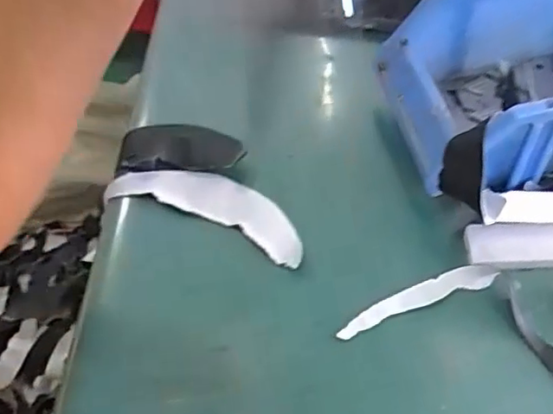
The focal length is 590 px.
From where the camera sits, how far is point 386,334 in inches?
12.28

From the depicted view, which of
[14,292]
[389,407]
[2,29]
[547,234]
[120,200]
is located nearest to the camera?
[2,29]

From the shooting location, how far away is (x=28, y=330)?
85.6cm

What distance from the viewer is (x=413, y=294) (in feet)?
1.053

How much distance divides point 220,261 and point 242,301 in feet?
0.096

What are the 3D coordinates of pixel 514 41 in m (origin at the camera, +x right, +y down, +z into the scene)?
(0.167, -0.116, 0.400)

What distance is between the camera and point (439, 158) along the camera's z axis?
1.092 ft

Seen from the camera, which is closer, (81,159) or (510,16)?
(510,16)

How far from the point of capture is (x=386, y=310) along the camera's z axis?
0.318m

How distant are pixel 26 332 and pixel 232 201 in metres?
0.620

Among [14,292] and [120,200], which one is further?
[14,292]

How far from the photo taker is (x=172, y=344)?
31.7cm

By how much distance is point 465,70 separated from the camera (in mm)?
411

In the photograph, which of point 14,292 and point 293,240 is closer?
point 293,240

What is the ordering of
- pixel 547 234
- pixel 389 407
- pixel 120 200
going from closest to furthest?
pixel 389 407 → pixel 547 234 → pixel 120 200

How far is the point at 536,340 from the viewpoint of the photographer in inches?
11.79

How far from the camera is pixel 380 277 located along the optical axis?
331 millimetres

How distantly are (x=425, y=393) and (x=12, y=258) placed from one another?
2.427ft

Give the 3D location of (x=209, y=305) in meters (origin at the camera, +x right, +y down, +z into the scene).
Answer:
(-0.036, 0.055, 0.329)

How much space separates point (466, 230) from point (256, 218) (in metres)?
0.124

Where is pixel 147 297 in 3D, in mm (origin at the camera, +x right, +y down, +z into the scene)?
(-72, 51, 335)

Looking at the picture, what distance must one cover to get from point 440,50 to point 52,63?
0.856 feet

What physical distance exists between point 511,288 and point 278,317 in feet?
0.423
